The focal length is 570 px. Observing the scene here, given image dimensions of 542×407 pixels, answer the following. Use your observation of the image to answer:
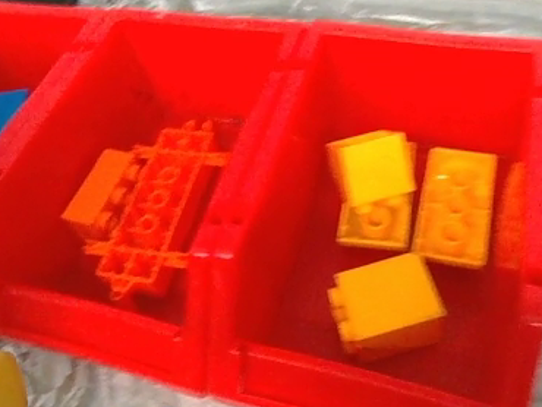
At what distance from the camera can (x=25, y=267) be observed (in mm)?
288

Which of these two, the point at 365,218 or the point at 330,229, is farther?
the point at 330,229

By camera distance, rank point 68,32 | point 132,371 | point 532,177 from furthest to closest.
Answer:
point 68,32
point 132,371
point 532,177

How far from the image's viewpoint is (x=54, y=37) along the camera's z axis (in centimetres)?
34.4

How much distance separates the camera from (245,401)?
0.766ft

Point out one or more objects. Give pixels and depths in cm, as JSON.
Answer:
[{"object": "yellow legos", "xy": [394, 227], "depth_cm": 27.6}]

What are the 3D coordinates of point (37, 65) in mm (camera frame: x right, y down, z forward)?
(-149, -89, 366)

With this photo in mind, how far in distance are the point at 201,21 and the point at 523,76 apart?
0.168 metres

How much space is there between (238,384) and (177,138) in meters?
0.157

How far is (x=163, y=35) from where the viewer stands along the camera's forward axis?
0.319 meters

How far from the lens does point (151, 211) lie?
1.030 ft

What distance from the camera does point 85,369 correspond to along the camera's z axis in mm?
293

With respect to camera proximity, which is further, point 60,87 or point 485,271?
point 60,87

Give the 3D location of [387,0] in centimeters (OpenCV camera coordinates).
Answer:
(8.6, -15.0, 40.9)

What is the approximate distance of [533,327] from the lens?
0.185 m

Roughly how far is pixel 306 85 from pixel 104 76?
4.82 inches

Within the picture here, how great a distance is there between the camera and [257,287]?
0.809ft

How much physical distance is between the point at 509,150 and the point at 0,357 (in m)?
0.259
